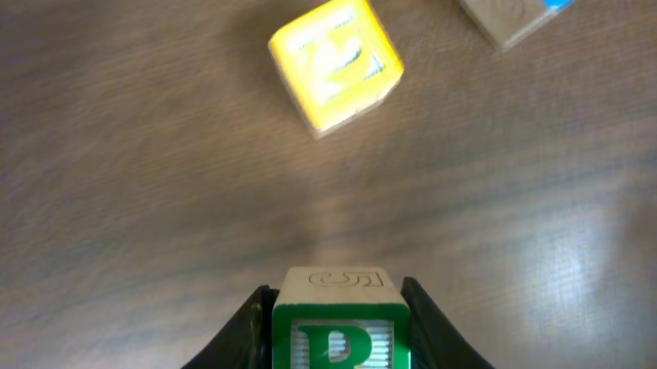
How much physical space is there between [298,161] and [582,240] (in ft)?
0.382

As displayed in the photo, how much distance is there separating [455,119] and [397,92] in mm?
25

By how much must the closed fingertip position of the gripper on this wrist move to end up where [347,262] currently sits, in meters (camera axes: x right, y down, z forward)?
(0.008, -0.003, 0.035)

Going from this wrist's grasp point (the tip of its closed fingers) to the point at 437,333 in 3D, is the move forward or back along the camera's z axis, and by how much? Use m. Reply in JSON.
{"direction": "back", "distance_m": 0.031}

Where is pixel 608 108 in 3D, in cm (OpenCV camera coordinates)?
(11.0, -3.0, 13.0)

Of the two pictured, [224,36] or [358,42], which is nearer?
[358,42]

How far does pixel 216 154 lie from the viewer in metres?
0.129

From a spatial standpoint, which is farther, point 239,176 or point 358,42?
point 239,176

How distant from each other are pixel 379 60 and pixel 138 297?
124 millimetres

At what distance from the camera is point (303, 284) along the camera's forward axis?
3.13 inches

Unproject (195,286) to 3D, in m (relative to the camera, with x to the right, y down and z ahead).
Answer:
(-0.052, 0.040, 0.129)

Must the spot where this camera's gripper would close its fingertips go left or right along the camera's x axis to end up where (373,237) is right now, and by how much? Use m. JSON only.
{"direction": "right", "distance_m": 0.018}

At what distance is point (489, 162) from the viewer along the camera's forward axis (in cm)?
13.0

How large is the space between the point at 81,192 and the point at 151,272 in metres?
0.041

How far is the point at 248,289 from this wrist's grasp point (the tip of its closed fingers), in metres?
0.046

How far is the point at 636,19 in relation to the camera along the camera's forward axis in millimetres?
130

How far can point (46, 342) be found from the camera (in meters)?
0.129

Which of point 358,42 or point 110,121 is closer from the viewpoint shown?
point 358,42

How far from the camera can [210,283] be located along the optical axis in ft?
0.424

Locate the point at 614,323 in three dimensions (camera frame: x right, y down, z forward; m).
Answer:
(0.114, 0.055, 0.131)

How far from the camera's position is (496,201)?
0.130 metres

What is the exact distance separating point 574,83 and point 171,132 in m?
0.159

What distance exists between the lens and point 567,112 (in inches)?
5.12

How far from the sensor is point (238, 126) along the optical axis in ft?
0.422

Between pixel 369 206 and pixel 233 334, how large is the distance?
0.076m
